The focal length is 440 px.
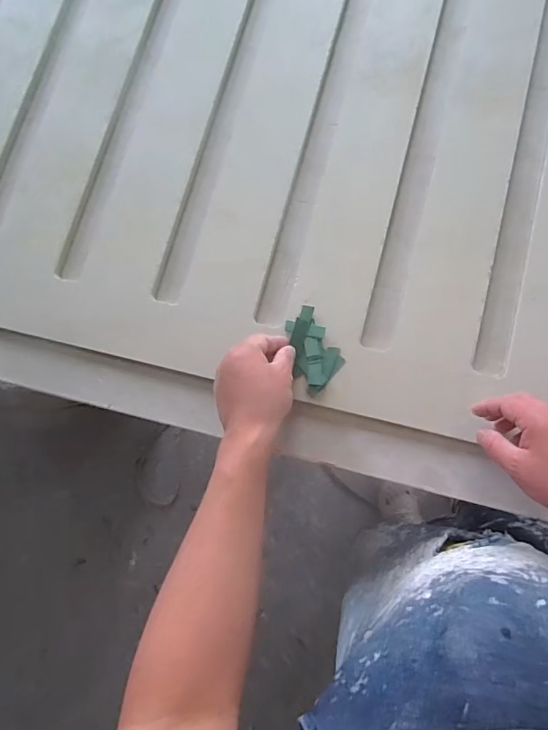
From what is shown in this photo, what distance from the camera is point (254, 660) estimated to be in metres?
1.312

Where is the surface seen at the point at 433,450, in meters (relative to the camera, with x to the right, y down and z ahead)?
(0.194, 0.100, 0.494)

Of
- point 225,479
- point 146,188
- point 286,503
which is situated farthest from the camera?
point 286,503

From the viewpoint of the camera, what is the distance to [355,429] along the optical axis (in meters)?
0.521

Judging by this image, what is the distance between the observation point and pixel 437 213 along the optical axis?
0.531m

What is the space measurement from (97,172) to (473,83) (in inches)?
20.65

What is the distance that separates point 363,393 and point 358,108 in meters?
0.385

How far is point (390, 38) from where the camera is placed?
1.905 ft

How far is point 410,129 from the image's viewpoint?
558 mm

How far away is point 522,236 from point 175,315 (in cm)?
45.3

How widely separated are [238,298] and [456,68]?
0.434 m

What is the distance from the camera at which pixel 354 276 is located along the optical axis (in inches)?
21.52

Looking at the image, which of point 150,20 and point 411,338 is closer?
point 411,338

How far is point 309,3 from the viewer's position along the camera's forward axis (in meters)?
0.619

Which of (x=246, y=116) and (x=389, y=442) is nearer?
(x=389, y=442)

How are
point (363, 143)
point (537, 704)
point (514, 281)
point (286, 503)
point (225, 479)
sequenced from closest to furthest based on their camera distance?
point (537, 704) < point (225, 479) < point (514, 281) < point (363, 143) < point (286, 503)

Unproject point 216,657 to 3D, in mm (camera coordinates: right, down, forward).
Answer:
(-38, 224, 355)

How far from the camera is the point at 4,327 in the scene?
25.23 inches

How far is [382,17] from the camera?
586 millimetres

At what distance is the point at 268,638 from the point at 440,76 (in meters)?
1.451

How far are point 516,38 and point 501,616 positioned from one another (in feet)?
2.307

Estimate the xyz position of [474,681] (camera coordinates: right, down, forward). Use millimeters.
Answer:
(104, 161, 210)

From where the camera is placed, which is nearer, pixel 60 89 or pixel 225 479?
pixel 225 479
